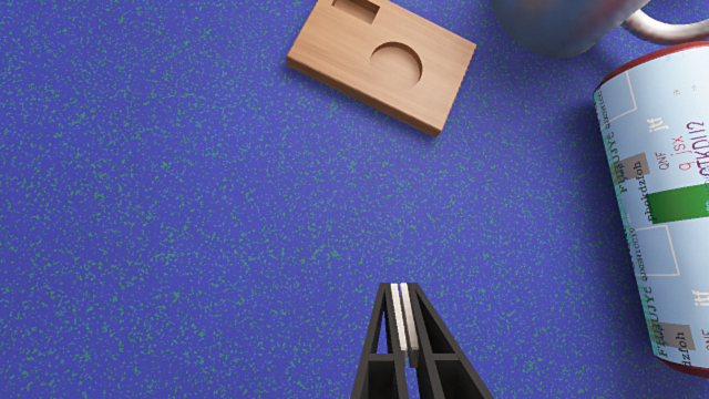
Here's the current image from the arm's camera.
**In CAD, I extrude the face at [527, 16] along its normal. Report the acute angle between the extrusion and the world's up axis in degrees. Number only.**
90

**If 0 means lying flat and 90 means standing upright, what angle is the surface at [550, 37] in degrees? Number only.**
90

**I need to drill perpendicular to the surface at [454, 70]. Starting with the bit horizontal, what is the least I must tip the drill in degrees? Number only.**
90

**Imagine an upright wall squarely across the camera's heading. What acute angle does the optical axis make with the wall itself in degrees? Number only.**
15

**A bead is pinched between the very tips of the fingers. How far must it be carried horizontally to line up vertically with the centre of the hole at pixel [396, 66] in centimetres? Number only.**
10

